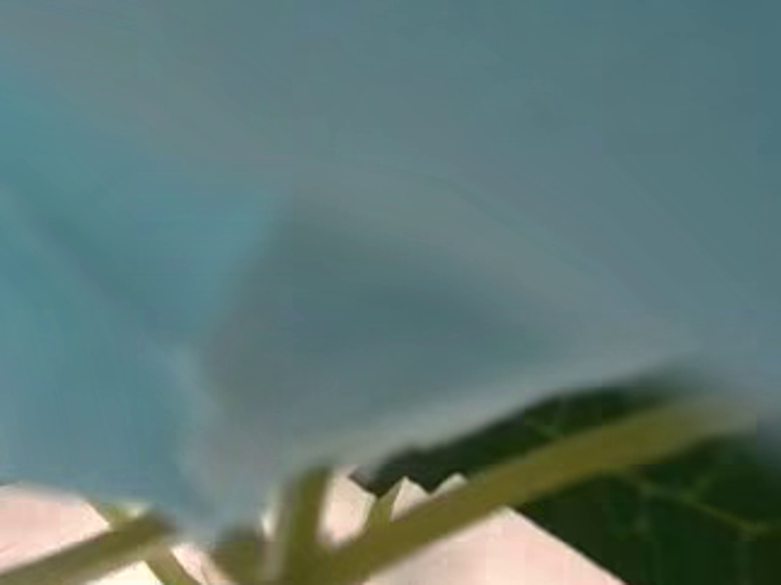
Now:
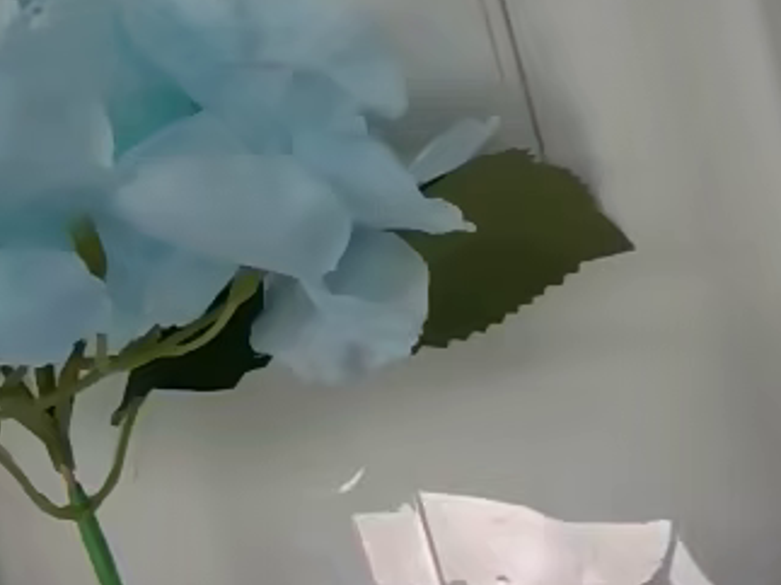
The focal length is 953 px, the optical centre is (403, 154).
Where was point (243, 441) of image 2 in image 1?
out of view
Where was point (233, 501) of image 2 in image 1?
out of view
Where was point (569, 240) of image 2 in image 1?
out of view
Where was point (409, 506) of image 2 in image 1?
out of view
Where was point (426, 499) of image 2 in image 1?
out of view
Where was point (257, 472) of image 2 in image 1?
out of view
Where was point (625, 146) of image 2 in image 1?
out of view
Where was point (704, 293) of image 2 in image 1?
out of view
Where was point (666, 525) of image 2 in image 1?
out of view
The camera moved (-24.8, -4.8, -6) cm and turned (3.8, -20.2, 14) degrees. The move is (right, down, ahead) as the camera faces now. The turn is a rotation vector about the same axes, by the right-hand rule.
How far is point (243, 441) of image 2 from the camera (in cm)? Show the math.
Match in image 1: out of view, so can't triangulate
Depth ≈ 25.2 cm
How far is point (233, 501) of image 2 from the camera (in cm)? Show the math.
Match in image 1: out of view, so can't triangulate
Depth ≈ 25.6 cm
